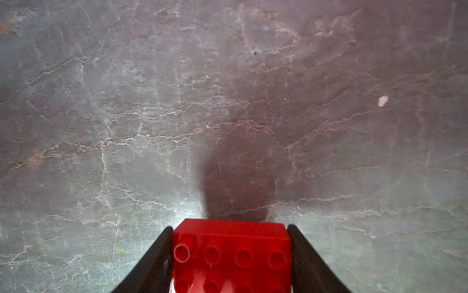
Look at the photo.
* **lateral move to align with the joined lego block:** Left by 1 millimeter
